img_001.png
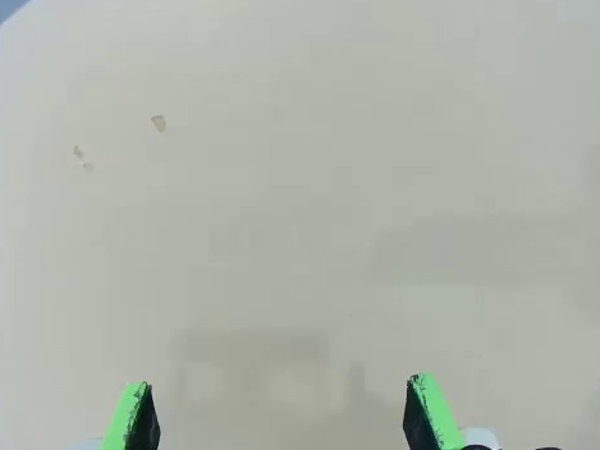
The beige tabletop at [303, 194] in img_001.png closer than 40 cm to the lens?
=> Yes
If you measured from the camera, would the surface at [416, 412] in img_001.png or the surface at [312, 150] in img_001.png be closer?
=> The surface at [416, 412] in img_001.png
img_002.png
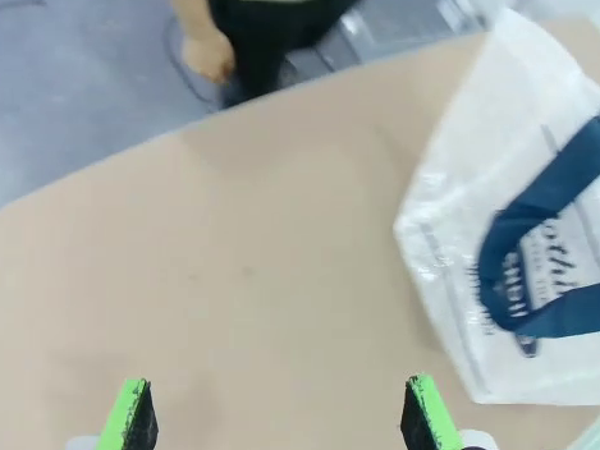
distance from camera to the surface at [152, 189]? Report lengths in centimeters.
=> 50.9 cm
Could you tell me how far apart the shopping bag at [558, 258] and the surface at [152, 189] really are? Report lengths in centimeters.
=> 42.3 cm
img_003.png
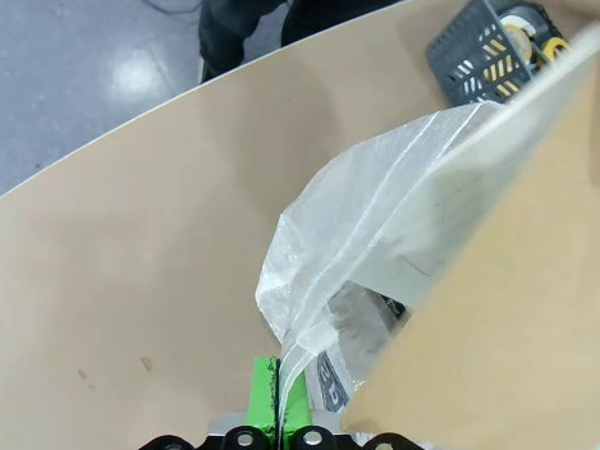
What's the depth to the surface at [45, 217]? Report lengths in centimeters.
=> 36.2 cm
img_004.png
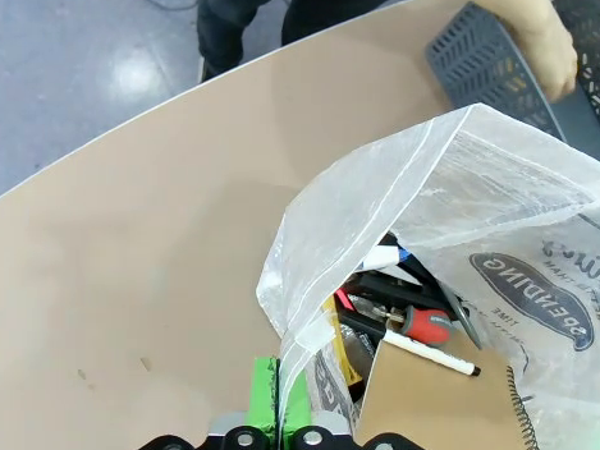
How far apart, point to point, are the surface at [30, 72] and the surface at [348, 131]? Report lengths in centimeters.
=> 127.0 cm
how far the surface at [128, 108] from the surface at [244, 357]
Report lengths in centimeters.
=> 112.3 cm
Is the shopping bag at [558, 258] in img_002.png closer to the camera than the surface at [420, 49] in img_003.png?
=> Yes
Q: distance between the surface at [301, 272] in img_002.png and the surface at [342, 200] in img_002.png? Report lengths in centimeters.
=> 10.0 cm
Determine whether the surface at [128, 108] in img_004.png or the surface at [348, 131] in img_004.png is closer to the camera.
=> The surface at [348, 131] in img_004.png
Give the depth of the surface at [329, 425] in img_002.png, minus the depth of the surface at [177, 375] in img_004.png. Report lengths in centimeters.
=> 8.6 cm
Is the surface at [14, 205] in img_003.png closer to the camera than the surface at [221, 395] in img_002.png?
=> Yes
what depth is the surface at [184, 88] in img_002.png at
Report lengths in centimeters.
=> 161.9 cm
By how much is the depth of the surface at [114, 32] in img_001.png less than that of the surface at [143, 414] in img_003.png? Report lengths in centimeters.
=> 6.4 cm
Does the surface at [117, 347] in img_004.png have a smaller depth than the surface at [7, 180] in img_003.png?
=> Yes
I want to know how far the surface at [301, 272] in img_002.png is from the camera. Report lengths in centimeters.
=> 50.8 cm
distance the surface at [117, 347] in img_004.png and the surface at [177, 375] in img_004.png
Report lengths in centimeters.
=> 5.8 cm
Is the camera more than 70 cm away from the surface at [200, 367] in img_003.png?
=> No
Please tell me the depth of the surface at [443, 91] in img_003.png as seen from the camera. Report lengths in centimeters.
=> 43.4 cm
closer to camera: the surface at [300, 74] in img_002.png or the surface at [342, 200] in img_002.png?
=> The surface at [342, 200] in img_002.png
